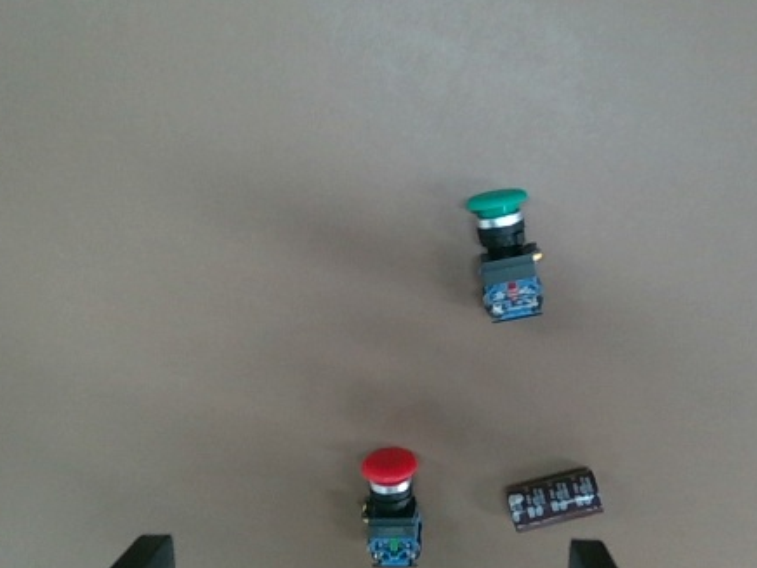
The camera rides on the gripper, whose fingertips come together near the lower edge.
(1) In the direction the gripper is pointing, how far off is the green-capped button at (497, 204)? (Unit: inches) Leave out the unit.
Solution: 9.9
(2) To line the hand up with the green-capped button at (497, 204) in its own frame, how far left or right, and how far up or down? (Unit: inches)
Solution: right 2.3, then up 3.8
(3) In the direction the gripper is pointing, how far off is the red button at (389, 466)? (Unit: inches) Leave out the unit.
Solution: 11.1
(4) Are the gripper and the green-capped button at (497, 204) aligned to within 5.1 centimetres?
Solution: nope
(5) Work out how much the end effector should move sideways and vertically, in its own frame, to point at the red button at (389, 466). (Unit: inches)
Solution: left 0.3, then down 3.1
